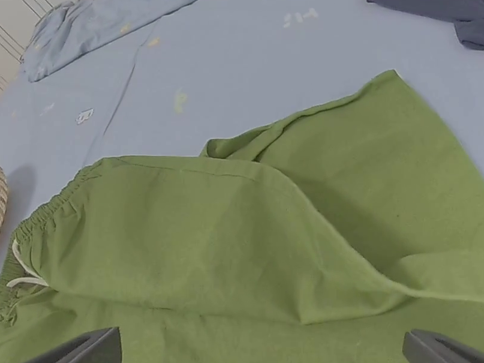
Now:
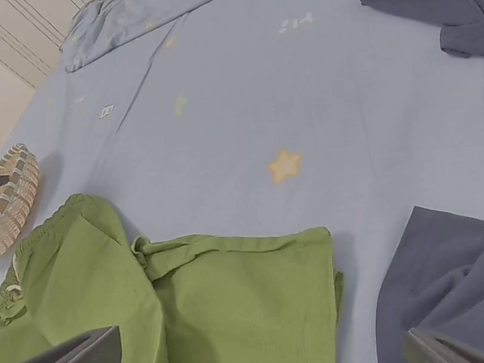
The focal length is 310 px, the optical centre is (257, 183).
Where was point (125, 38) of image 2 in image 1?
[97, 43]
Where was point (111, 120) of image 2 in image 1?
[92, 125]
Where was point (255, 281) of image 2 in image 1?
[317, 282]
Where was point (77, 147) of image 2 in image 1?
[52, 158]
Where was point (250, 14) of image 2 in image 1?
[244, 12]
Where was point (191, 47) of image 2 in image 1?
[180, 46]
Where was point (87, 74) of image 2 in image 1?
[55, 82]
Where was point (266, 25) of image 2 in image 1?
[266, 22]
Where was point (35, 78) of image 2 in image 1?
out of view
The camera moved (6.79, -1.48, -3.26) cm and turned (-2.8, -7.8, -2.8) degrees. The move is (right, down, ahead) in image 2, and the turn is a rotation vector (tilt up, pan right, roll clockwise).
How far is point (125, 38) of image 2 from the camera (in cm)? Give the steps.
In image 1: (97, 43)
Lens distortion: too large to triangulate
Depth ≈ 75.5 cm
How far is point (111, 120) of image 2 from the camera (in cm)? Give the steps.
In image 1: (92, 125)
Lens distortion: too large to triangulate
Depth ≈ 54.1 cm
